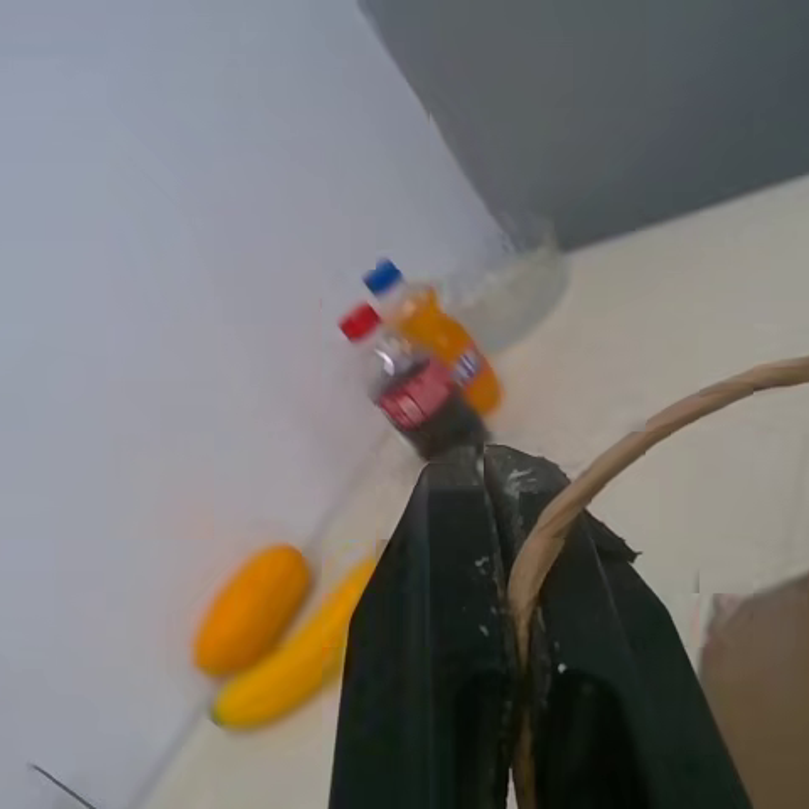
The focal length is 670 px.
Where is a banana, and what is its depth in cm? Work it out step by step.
Pixel: (258, 695)
Edge pixels: (291, 638), (328, 678)
Size in the image = sqrt((328 - 291)^2 + (678 - 638)^2) = 54 px
True size ≈ 3.6 cm
Distance = focal length * true size / size in the image = 670 * 3.6 / 54 = 44.7 cm
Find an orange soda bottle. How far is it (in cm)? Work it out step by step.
Pixel: (408, 307)
Edge pixels: (374, 270), (500, 396)
Size in the image = sqrt((500 - 374)^2 + (396 - 270)^2) = 178 px
True size ≈ 15.5 cm
Distance = focal length * true size / size in the image = 670 * 15.5 / 178 = 58.3 cm
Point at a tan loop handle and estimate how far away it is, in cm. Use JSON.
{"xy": [536, 551], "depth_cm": 6.5}
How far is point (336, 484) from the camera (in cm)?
62.5
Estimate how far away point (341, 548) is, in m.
0.567
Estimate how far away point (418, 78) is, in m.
0.760
